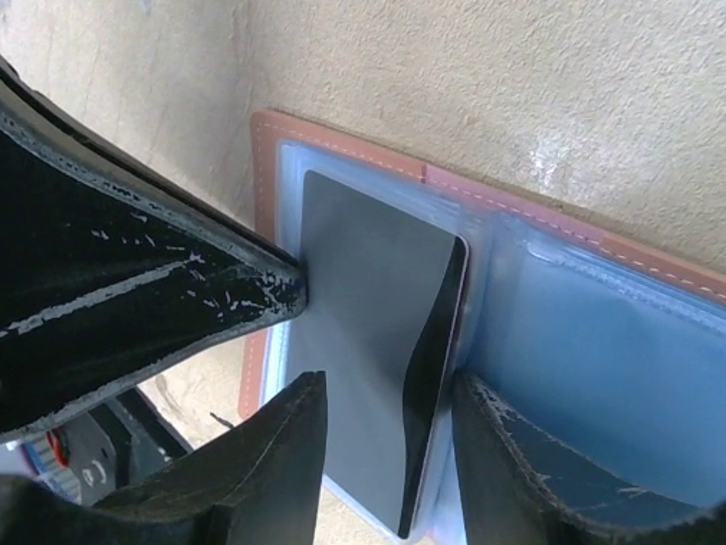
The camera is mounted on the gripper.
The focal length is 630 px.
Compute the depth of point column 117, row 309 in camera coordinates. Give it in centimetres. Round it. Answer in JSON.
Answer: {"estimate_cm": 14}
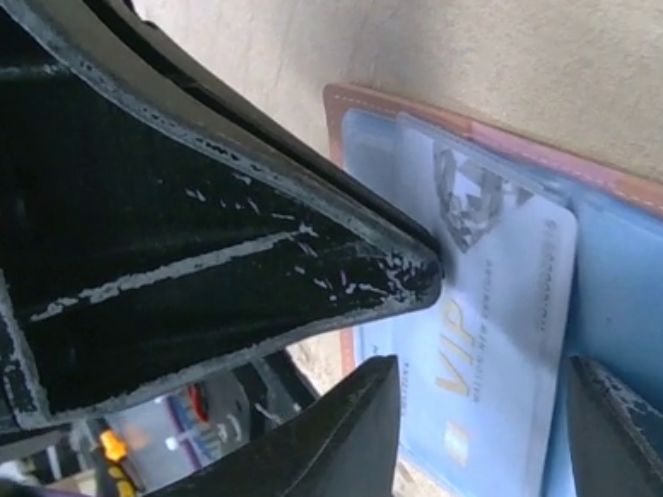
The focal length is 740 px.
Compute the depth of point column 175, row 420 in camera coordinates. Give it in centimetres. Round it. Answer in JSON.
Answer: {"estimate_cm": 49}
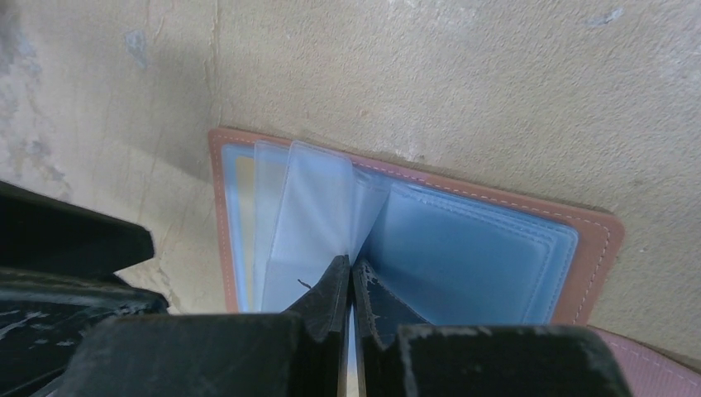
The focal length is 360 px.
Compute the depth of point column 335, row 236 in camera coordinates. Give it in centimetres. Round it. Answer in JSON.
Answer: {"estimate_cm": 14}
